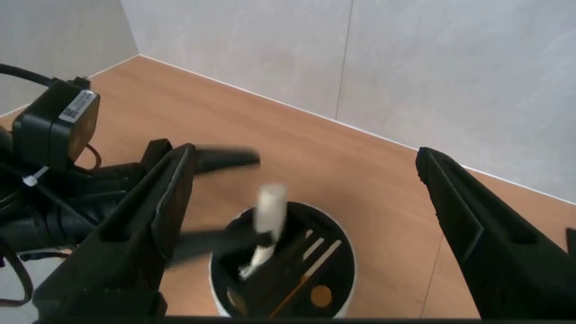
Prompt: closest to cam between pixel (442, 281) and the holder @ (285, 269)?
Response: For pixel (442, 281) versus the holder @ (285, 269), closer to the camera is the holder @ (285, 269).

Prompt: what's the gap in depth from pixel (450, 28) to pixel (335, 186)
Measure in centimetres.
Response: The difference in camera distance, pixel (335, 186) minus pixel (450, 28), is 15.1 cm.

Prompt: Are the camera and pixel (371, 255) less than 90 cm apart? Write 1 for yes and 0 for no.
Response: 1

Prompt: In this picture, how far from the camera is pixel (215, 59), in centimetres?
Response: Pixel (215, 59) has a depth from the camera of 86.3 cm.

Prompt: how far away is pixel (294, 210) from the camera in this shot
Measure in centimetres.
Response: The camera is separated from pixel (294, 210) by 34.3 cm.

